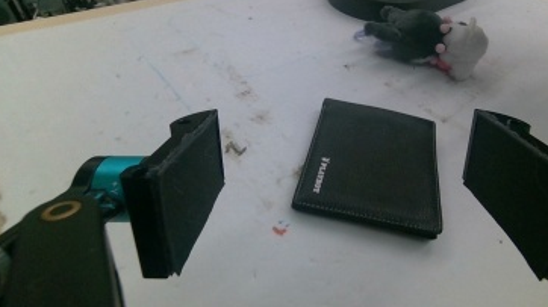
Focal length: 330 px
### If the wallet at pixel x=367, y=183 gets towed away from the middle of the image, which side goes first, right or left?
Right.

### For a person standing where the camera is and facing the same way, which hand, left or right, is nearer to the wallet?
Right.

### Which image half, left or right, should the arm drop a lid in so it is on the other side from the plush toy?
Left.

